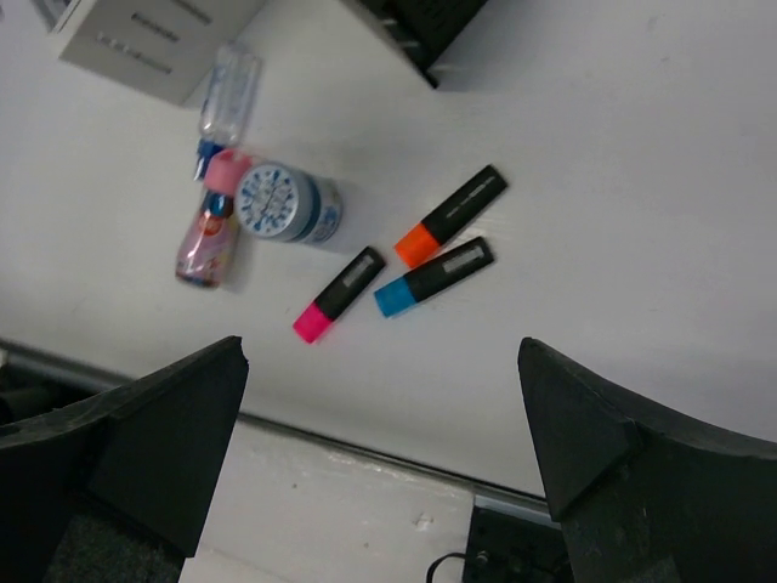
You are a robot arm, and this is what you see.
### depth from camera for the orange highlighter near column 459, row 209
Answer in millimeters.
381

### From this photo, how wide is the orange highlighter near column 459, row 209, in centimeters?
2.5

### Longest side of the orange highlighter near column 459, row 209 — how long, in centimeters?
10.4

